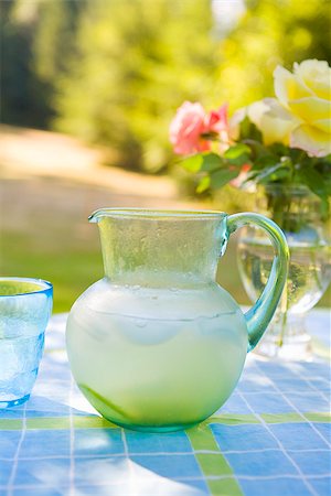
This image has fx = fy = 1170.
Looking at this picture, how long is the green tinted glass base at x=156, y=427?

3.2 inches.

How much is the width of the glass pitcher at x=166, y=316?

8.5 inches.

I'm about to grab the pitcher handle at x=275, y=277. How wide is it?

2.7 inches.

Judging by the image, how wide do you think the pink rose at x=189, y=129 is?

2.7 inches.

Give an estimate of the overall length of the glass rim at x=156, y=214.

5.0 inches.

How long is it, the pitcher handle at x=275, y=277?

5.0 inches.

